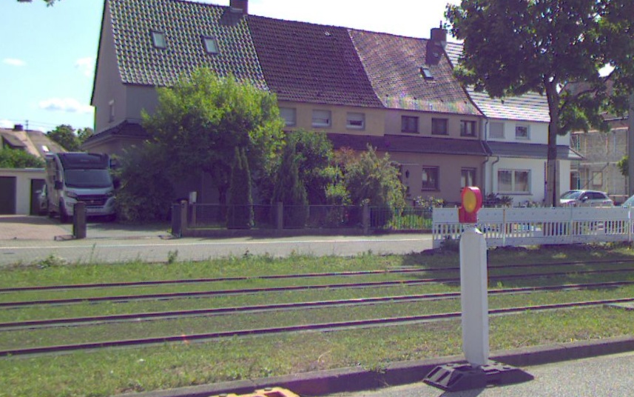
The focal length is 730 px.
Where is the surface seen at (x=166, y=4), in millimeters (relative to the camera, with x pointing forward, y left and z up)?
(36600, 7427, 9272)

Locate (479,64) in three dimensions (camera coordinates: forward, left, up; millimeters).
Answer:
(19976, -4546, 3585)

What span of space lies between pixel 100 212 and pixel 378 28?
19.9 m

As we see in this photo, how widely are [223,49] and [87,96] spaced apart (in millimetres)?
9125

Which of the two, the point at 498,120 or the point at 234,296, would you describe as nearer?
the point at 234,296

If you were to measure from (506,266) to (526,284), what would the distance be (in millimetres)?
2375

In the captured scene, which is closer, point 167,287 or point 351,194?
point 167,287

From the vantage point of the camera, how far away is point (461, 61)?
21894 mm

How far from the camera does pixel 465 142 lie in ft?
128

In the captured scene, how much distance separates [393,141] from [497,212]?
1939cm

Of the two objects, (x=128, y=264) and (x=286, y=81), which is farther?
(x=286, y=81)

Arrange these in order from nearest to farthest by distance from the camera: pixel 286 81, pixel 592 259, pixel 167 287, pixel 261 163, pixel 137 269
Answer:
1. pixel 167 287
2. pixel 137 269
3. pixel 592 259
4. pixel 261 163
5. pixel 286 81

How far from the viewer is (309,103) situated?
36.0 meters

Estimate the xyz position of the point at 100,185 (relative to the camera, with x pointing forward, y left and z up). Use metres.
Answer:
(29.39, 8.43, 0.52)

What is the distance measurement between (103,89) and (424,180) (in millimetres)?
16853

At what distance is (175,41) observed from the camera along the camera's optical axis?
35.1 m

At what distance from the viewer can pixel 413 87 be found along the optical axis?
1562 inches

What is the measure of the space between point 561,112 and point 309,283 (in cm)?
1353

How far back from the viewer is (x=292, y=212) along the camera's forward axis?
2482cm

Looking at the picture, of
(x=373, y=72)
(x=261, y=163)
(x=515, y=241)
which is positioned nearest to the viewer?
(x=515, y=241)

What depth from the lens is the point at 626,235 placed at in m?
19.1

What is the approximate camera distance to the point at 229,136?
28.9 meters

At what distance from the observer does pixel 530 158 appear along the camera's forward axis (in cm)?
4170
